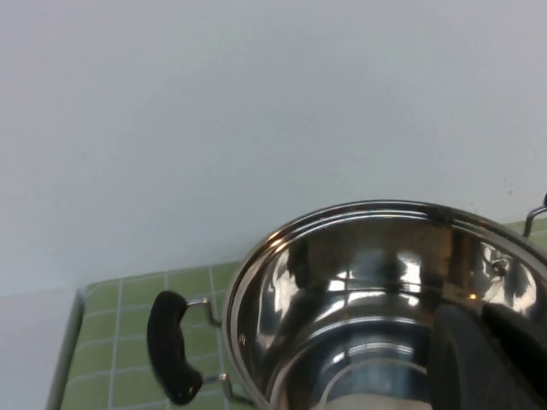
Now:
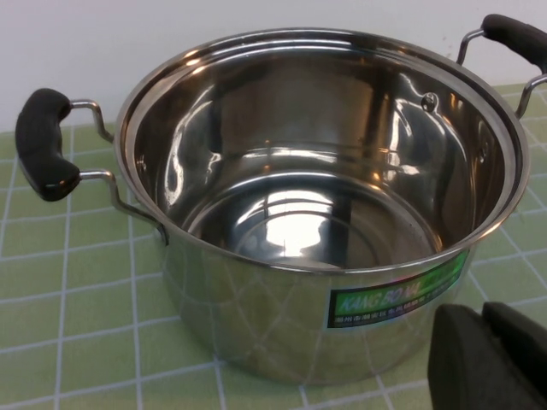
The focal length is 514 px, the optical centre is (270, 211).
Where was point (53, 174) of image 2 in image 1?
[181, 381]
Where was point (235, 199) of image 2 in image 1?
[317, 348]
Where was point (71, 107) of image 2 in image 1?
[187, 306]
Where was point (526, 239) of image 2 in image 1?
out of view
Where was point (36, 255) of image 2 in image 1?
[140, 407]
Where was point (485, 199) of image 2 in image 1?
out of view
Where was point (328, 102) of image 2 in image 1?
[403, 260]
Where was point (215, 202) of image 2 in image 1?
[299, 351]
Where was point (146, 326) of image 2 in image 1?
out of view
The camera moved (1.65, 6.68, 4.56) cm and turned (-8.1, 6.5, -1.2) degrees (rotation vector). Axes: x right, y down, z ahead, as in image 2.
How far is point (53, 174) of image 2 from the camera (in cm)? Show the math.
In image 1: (181, 381)
Lens distortion: small
Corrected for the turn = (181, 381) rotated by (8.1, -6.5, 1.2) degrees = (121, 304)
Parallax in y = 304 - 174 = 130 px
Pixels from centre = 304 - 211 = 93 px
Depth = (focal length * move down - pixels from centre * move ahead) / parallax = (514 * 6.68 - 93 * 4.56) / 130 = (3433.52 - 424.08) / 130 = 3009.44 / 130 = 23.1 cm
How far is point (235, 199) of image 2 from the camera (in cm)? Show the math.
In image 1: (317, 348)
Lens distortion: small
Corrected for the turn = (317, 348) rotated by (8.1, -6.5, 1.2) degrees = (256, 272)
Parallax in y = 272 - 199 = 73 px
Pixels from centre = 272 - 211 = 61 px
Depth = (focal length * move down - pixels from centre * move ahead) / parallax = (514 * 6.68 - 61 * 4.56) / 73 = (3433.52 - 278.16) / 73 = 3155.36 / 73 = 43.2 cm
